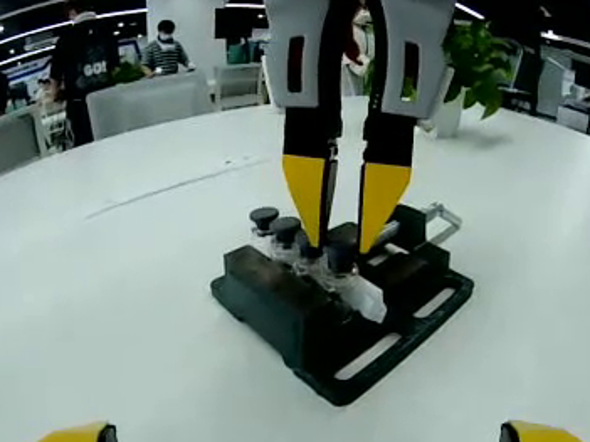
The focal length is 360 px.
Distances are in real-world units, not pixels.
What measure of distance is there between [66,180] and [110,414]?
0.58 metres

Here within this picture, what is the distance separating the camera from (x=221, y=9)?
3465mm

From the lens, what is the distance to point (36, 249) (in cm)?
33.5

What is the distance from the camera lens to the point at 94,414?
152 millimetres

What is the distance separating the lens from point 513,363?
175 mm

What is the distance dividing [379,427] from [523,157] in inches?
28.72

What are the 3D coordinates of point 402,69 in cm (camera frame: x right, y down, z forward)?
(4.5, -6.6, 13.7)

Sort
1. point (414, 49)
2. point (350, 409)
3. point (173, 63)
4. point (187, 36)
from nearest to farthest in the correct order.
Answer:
point (414, 49) → point (350, 409) → point (173, 63) → point (187, 36)

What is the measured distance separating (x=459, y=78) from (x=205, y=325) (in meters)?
0.70

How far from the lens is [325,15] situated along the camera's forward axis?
13.9 cm

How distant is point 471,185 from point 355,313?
36.9 centimetres

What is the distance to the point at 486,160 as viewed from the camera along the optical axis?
0.60 m

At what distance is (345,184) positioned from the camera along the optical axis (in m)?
0.46

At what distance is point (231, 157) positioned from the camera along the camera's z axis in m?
0.59

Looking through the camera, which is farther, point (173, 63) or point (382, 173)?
point (173, 63)

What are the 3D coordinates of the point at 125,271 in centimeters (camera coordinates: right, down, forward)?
(-14.9, 4.0, 28.4)

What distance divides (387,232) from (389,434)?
0.477ft

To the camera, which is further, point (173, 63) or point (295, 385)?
point (173, 63)

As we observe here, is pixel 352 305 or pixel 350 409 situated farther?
pixel 352 305

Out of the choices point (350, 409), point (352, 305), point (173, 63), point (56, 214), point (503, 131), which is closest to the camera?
point (350, 409)

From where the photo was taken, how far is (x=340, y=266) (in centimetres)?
17.4

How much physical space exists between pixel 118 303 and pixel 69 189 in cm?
40.4

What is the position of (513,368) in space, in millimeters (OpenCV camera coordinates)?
(134, 85, 172)
